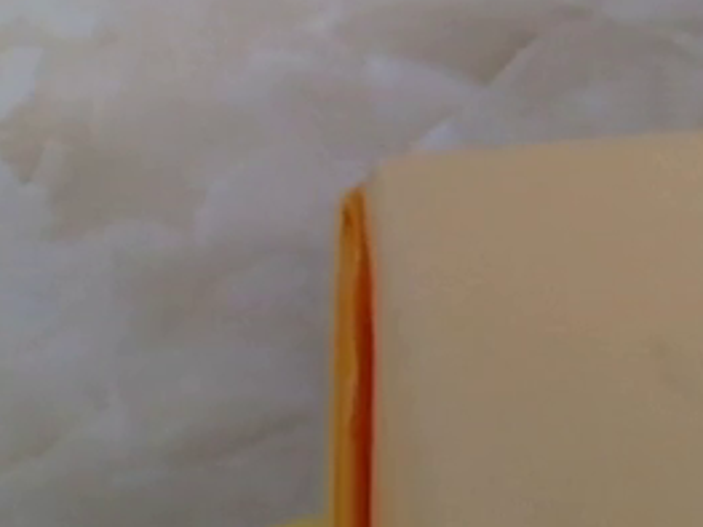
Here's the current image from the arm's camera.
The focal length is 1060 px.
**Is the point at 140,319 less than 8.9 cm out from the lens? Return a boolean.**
False

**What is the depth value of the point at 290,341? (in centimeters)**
The depth is 18.5 cm.

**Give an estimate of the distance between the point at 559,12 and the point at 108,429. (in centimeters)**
Around 12.8 cm.

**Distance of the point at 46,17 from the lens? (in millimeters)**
The depth is 242 mm.

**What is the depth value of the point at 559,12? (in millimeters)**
Looks like 225 mm.

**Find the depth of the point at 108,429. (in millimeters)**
It's about 179 mm away.

